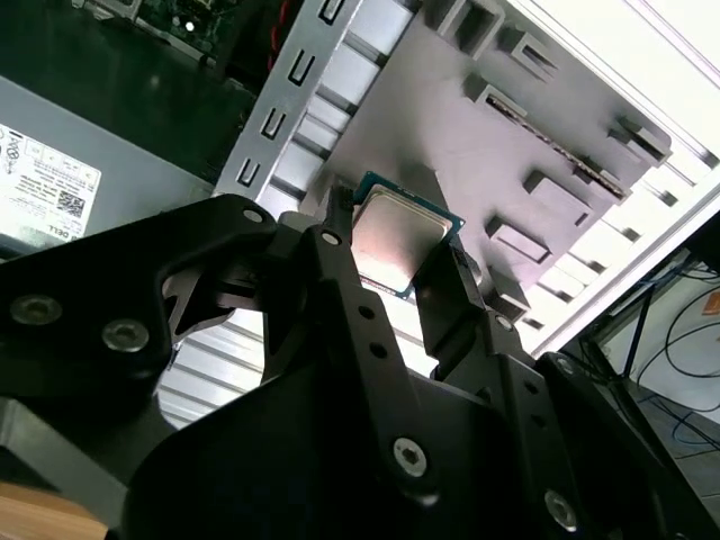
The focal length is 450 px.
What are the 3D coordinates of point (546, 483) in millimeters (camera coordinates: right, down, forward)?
(30, 34, 70)

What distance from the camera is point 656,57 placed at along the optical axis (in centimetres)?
30.8

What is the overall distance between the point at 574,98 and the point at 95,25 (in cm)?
31.8

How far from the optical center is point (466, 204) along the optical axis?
0.36 meters

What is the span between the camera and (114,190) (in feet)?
0.62

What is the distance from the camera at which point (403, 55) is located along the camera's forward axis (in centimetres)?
30.2

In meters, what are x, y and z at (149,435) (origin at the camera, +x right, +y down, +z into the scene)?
(-0.030, 0.024, 0.063)

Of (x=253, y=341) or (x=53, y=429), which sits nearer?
(x=53, y=429)

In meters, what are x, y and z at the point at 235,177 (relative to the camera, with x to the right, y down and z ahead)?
(-0.048, -0.035, 0.172)

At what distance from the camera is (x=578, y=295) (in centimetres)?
42.6

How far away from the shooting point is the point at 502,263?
0.39 meters

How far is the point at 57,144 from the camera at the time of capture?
17.9 centimetres

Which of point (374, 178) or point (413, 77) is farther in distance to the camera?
point (413, 77)

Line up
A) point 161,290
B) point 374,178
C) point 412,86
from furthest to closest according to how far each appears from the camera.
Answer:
point 412,86 > point 374,178 > point 161,290

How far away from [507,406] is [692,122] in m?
0.36

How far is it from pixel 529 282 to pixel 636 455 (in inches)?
12.98

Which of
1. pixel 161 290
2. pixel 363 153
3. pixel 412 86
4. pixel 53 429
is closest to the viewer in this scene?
pixel 53 429

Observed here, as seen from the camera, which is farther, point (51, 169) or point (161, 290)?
point (51, 169)

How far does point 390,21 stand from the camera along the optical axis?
295 mm

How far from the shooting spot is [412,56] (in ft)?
0.99

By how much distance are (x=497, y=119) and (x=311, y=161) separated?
0.14 meters

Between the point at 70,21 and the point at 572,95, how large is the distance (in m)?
0.33

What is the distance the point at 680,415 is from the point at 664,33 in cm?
201.7
